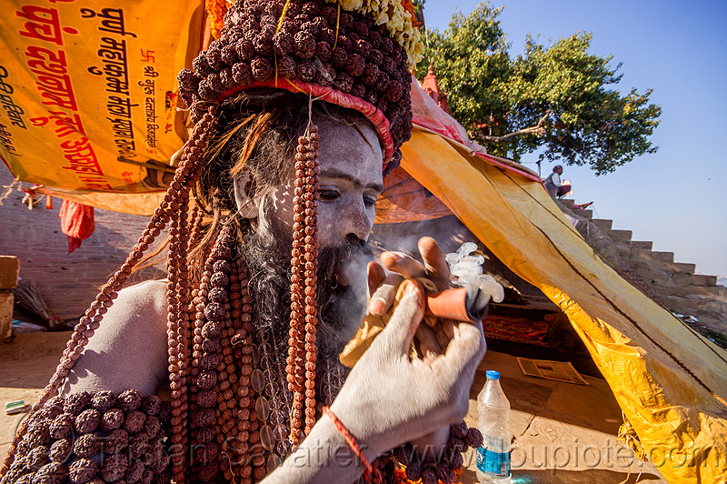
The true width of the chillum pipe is 3.4 cm.
